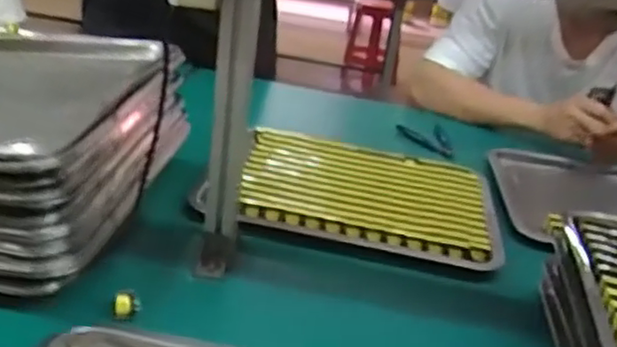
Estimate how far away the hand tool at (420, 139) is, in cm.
112.0
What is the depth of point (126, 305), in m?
0.570
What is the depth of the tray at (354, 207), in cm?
88.6
